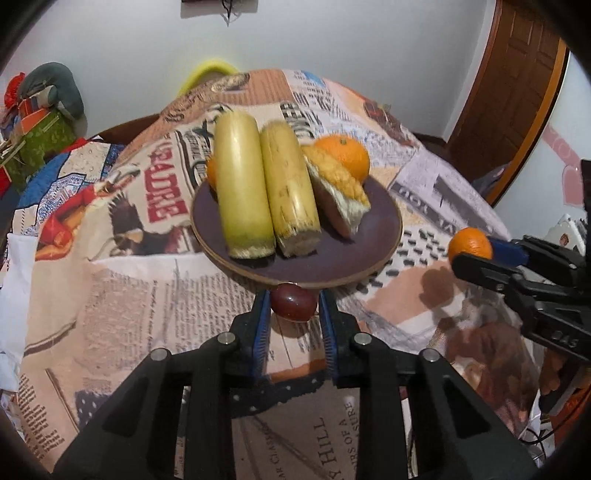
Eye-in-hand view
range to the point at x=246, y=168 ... 15.2cm
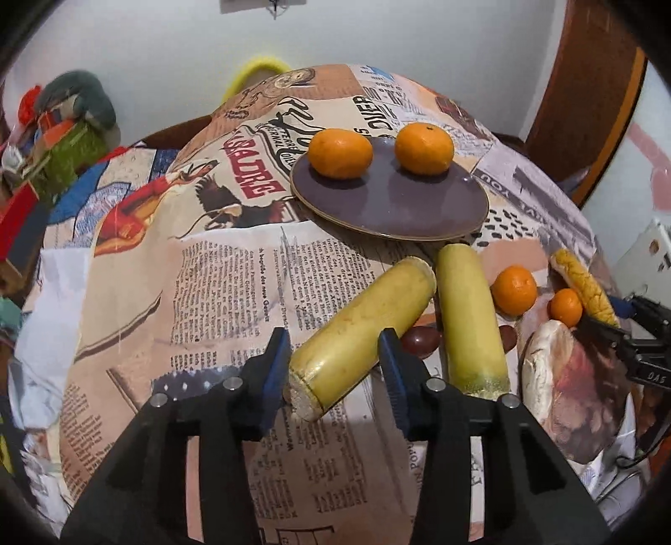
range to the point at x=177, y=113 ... 101.3cm
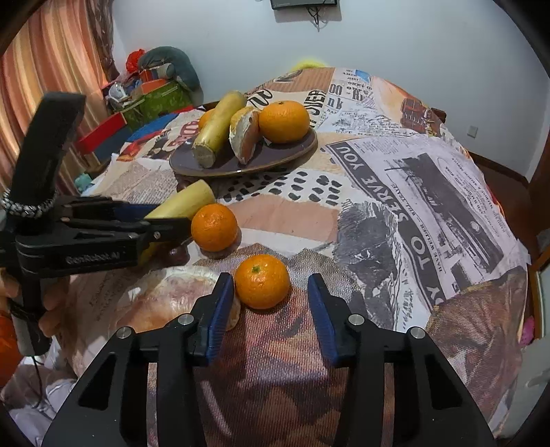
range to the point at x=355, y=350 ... 6.2cm
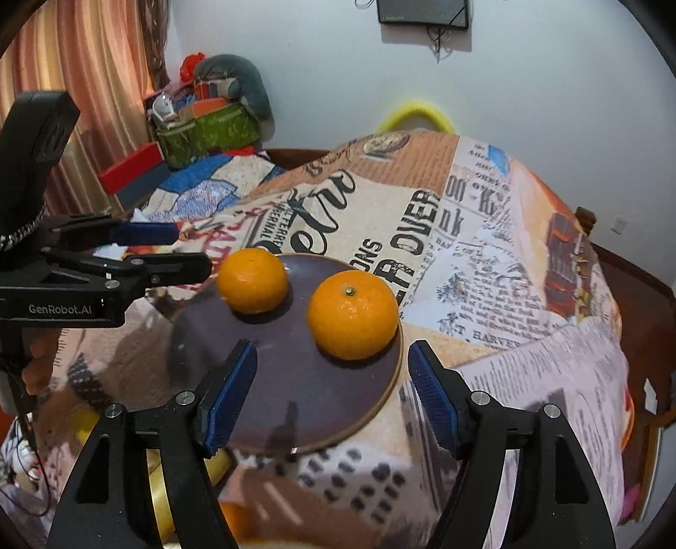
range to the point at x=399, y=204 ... 35.5cm
